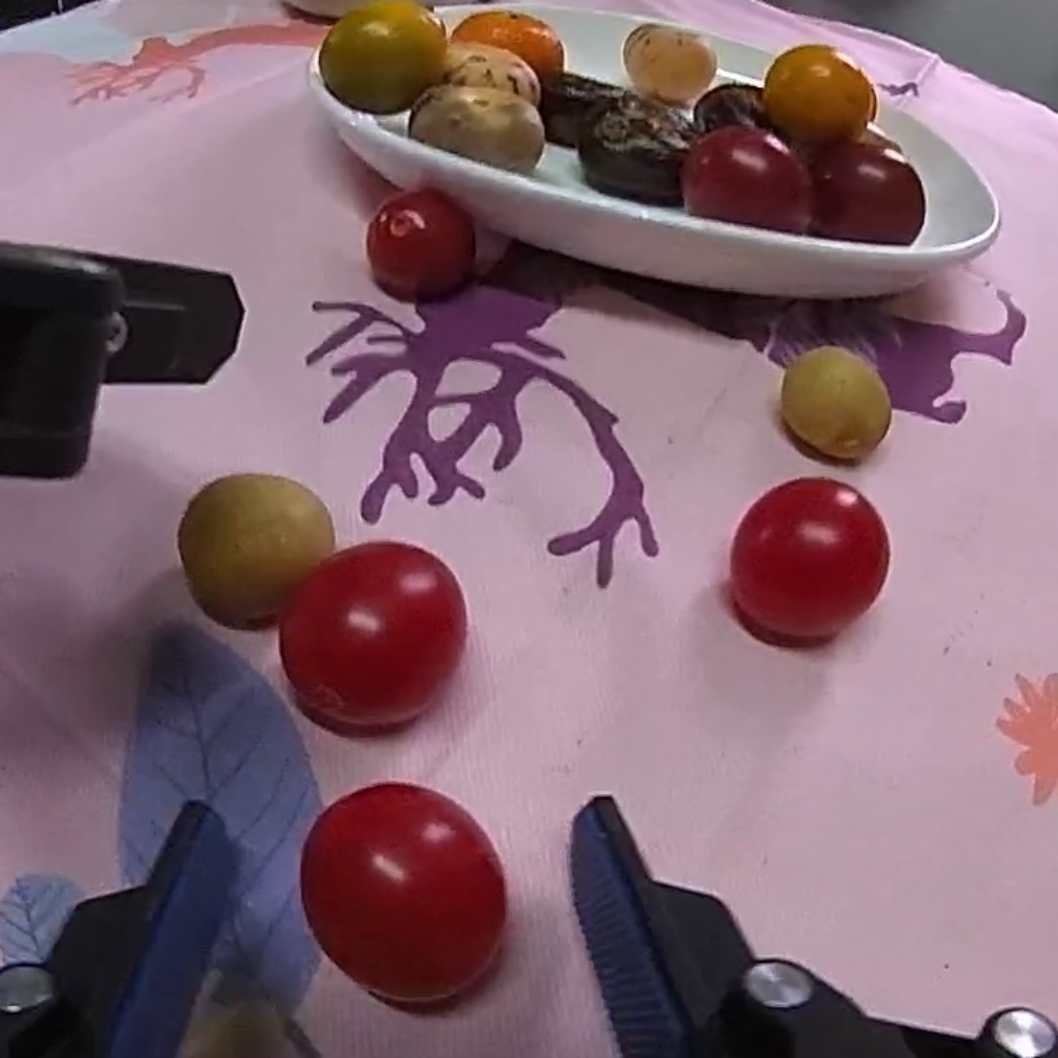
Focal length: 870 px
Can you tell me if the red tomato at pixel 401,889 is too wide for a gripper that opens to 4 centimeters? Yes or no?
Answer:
no
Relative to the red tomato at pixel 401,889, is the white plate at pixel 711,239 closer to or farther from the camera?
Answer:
farther
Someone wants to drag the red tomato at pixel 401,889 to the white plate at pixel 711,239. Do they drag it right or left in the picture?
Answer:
right
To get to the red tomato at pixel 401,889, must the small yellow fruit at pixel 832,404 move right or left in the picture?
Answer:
left
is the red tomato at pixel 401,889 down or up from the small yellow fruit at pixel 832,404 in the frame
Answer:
down
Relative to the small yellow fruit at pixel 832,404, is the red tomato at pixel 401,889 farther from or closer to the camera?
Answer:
closer
